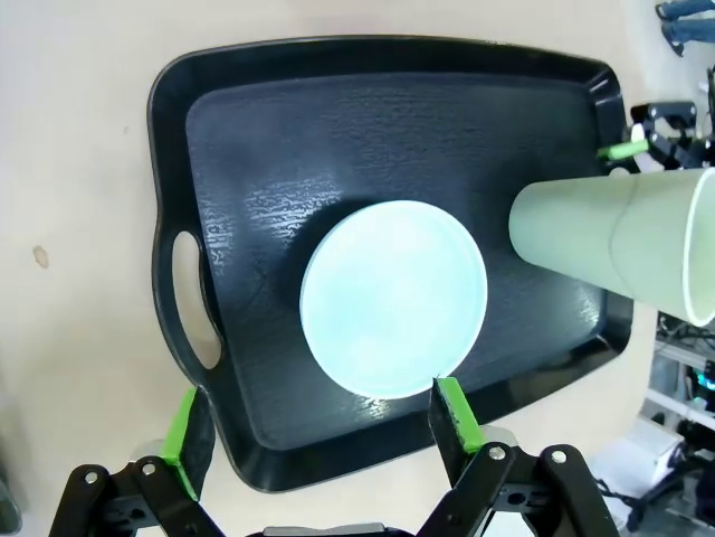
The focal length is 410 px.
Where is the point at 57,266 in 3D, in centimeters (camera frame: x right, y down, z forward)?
(-18.5, -0.6, 21.2)

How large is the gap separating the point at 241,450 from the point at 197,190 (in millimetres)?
173

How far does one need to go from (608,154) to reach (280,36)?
9.45 inches

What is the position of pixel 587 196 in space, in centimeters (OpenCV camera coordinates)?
(15.2, -5.1, 22.5)

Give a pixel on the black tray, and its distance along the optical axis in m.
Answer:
(279, 168), 0.243 m

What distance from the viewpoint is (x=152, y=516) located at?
0.086 meters

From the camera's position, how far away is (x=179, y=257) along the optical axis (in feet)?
0.774

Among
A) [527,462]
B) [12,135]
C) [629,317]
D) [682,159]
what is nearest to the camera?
[527,462]

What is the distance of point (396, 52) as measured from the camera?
237 millimetres

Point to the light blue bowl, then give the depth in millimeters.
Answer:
[394, 297], 222 millimeters

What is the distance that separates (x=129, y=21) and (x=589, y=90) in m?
0.386

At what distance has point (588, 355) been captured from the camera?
0.345m

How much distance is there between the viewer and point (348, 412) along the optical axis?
0.288 meters

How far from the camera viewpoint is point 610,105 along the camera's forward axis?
0.304 metres

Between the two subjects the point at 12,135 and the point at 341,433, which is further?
the point at 341,433

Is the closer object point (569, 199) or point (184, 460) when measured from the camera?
point (184, 460)

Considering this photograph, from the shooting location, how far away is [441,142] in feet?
0.893

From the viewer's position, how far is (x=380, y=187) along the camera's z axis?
265mm

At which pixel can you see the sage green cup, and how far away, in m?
[626,242], 0.187 m

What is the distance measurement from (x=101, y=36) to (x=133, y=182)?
0.342 feet
